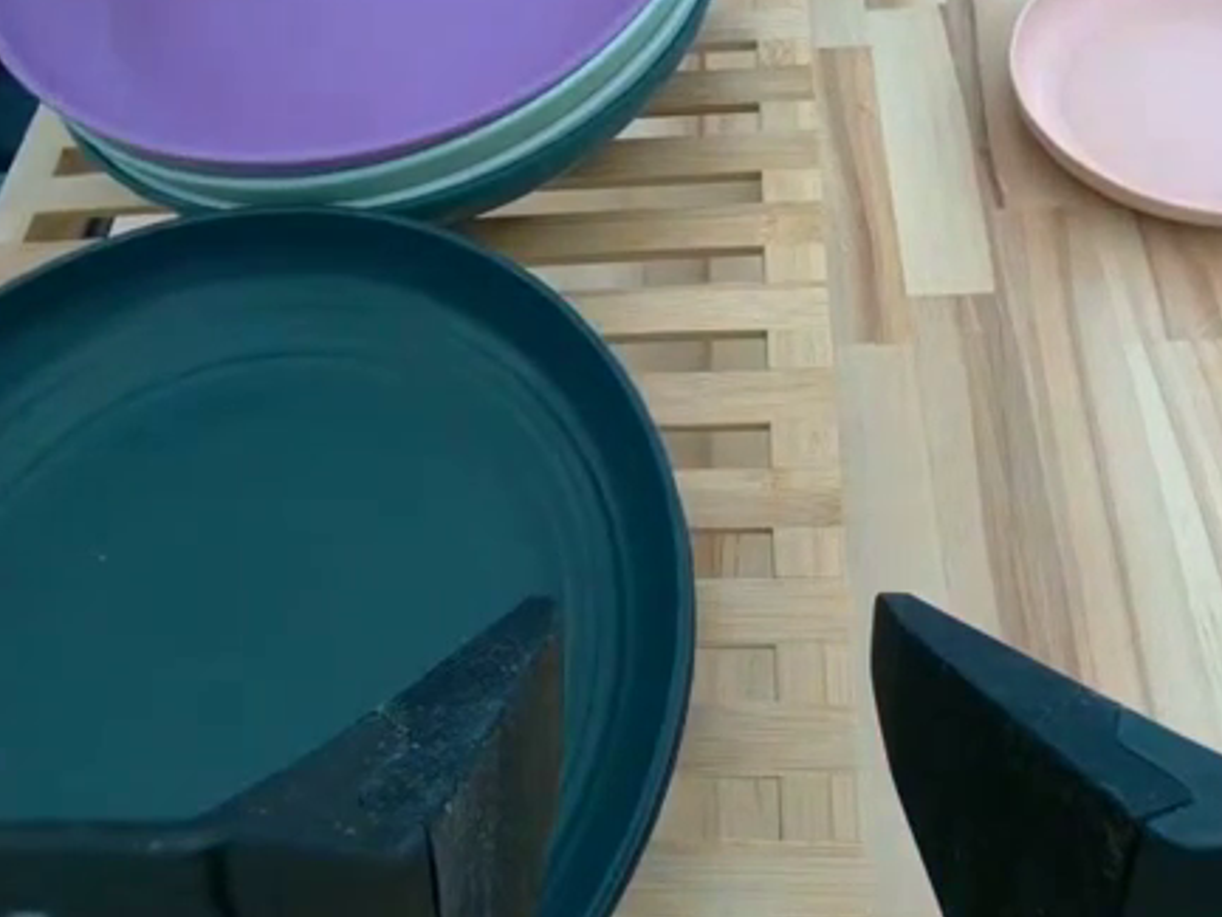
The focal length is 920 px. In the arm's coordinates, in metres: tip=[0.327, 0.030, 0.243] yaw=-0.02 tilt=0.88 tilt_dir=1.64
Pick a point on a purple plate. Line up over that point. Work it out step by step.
Purple plate: pixel (232, 60)
Spot straight below the gripper: (746, 769)
Offset right in the image ~ -0.127 m
Offset up in the image ~ 0.180 m
Image right, in the arm's axes = (cos(yaw), sin(yaw)) = (cos(-0.02), sin(-0.02)) = (1.000, -0.020)
Image up, in the arm's axes = (-sin(yaw), cos(yaw)) = (0.020, 1.000)
Move = offset right * image right + offset up * image up = -0.127 * (1.000, -0.020) + 0.180 * (0.020, 1.000) = (-0.123, 0.183) m
Goal = tip + move = (0.327, 0.030) + (-0.123, 0.183) = (0.204, 0.213) m
Length of the move = sqrt((-0.123)**2 + 0.183**2) = 0.220 m
Lined up before the move (within 0.02 m)? 0.220 >= 0.02, so no
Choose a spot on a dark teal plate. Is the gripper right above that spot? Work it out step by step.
Dark teal plate: pixel (269, 441)
Spot straight below the gripper: (746, 769)
Offset right in the image ~ -0.105 m
Offset up in the image ~ 0.072 m
Image right, in the arm's axes = (cos(yaw), sin(yaw)) = (cos(-0.02), sin(-0.02)) = (1.000, -0.020)
Image up, in the arm's axes = (-sin(yaw), cos(yaw)) = (0.020, 1.000)
Move = offset right * image right + offset up * image up = -0.105 * (1.000, -0.020) + 0.072 * (0.020, 1.000) = (-0.104, 0.074) m
Goal = tip + move = (0.327, 0.030) + (-0.104, 0.074) = (0.223, 0.104) m
Length of the move = sqrt((-0.104)**2 + 0.074**2) = 0.128 m
Lined up (within 0.02 m)? 0.128 >= 0.02, so no
